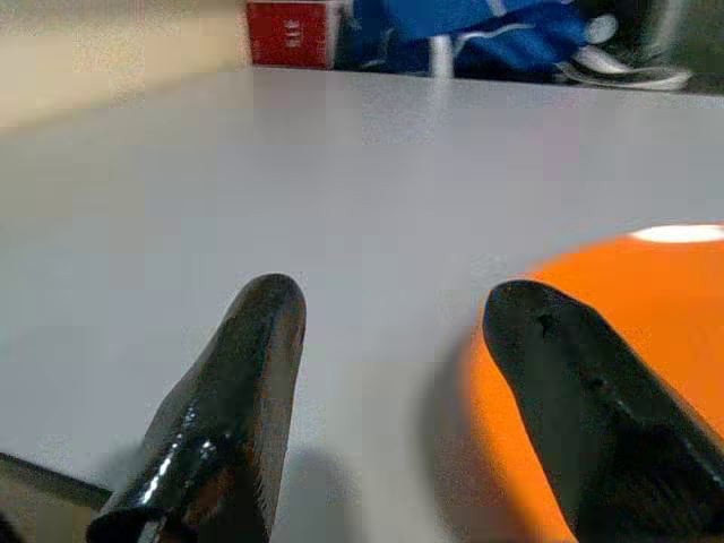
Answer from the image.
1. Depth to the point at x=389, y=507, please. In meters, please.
0.122 m
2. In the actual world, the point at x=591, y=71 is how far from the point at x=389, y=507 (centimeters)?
79.3 cm
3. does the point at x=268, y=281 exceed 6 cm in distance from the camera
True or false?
true
